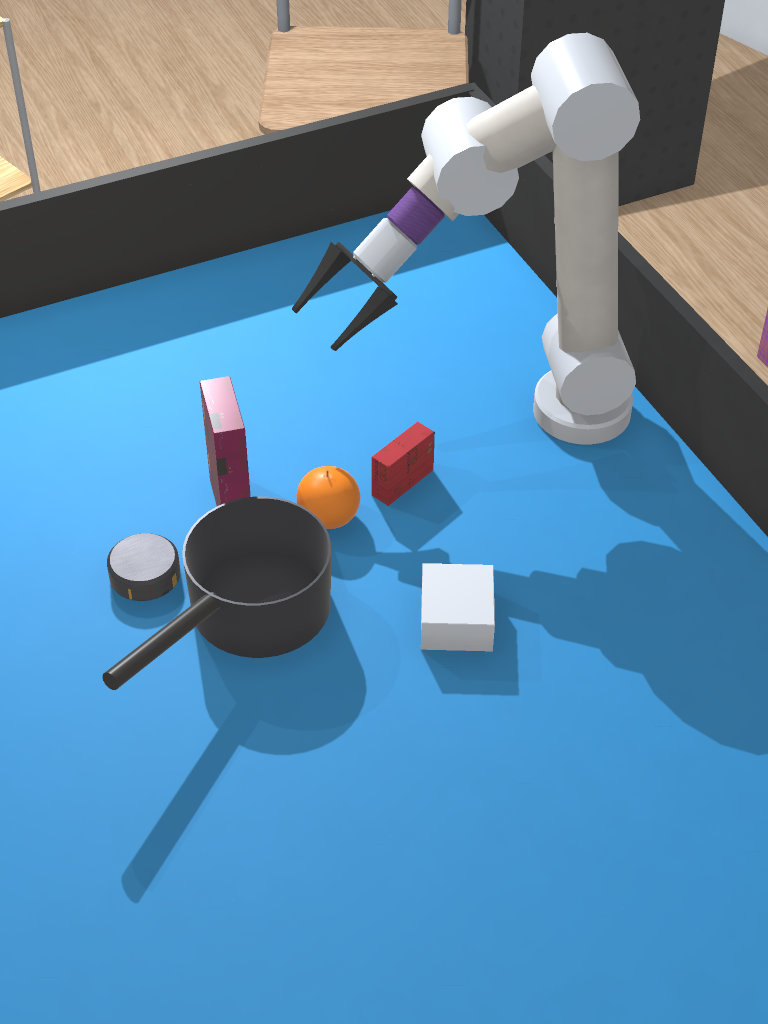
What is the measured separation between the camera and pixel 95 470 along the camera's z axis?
2.050 m

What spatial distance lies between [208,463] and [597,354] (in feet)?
1.661

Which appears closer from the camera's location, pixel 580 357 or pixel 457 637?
pixel 457 637

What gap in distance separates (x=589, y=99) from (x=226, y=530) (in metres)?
0.647

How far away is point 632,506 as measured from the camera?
2.007m

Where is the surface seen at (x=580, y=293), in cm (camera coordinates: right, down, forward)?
(23.8, -26.5, 193.6)

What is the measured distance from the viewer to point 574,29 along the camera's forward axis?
346.3 centimetres

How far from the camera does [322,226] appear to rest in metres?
2.411

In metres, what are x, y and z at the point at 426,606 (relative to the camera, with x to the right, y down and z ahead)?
(0.049, 0.108, 1.827)

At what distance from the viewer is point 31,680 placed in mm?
1812

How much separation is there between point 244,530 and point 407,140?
2.499 ft

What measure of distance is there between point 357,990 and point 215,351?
979mm

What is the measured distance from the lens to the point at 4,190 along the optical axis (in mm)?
2828

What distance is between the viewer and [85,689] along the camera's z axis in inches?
71.01

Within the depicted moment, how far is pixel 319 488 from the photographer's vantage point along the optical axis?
1931 millimetres

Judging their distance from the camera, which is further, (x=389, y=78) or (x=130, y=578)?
(x=389, y=78)

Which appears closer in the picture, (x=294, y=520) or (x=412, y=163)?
(x=294, y=520)
